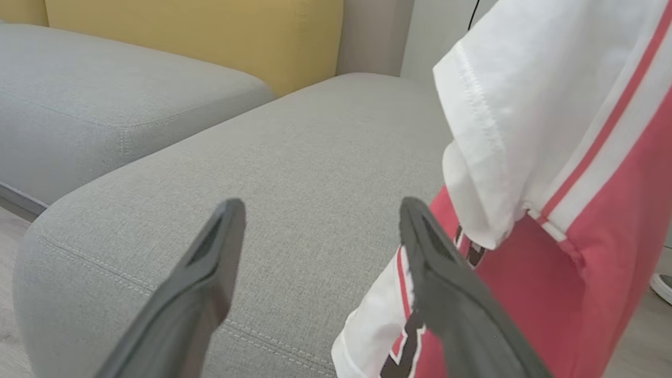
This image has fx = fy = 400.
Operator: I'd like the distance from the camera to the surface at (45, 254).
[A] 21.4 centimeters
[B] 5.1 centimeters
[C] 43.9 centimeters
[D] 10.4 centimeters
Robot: C
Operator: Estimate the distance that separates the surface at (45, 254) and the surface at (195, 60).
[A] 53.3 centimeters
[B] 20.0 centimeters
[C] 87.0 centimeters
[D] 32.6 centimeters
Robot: C
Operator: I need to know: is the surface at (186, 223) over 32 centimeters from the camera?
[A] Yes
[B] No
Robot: A
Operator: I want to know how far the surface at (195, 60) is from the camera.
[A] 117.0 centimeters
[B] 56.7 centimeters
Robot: A
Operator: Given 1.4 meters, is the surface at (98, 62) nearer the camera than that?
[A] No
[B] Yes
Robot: B
